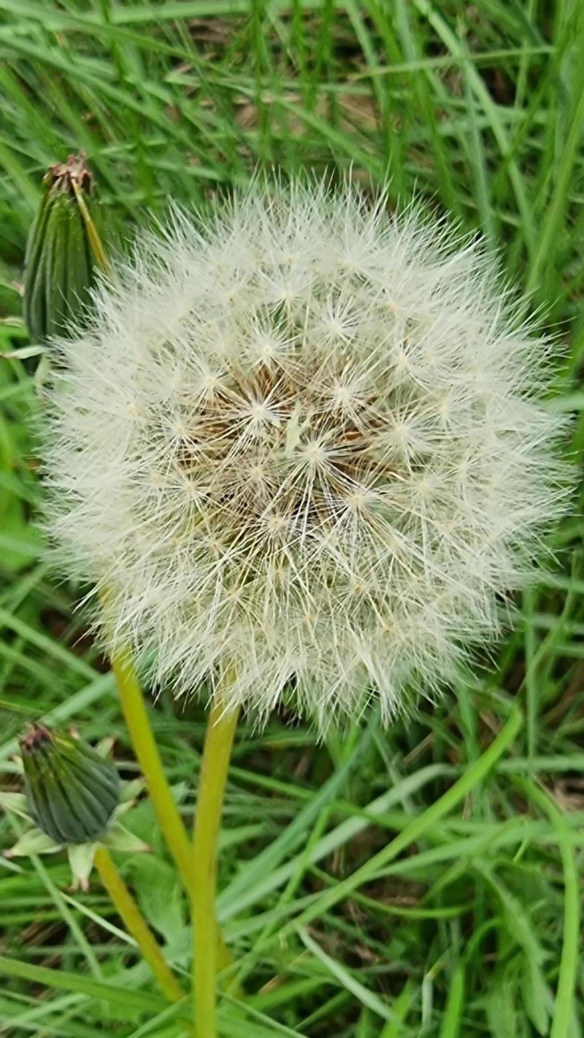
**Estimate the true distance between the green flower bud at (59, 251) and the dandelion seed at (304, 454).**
Approximately 30 millimeters.

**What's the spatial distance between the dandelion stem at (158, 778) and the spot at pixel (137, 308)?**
Approximately 49 millimeters.

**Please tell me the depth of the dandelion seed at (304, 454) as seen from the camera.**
Approximately 169 millimeters.

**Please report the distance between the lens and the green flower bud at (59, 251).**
Approximately 167 millimeters.

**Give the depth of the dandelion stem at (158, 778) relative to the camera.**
Approximately 185 millimeters.

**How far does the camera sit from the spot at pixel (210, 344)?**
Approximately 176 millimeters.

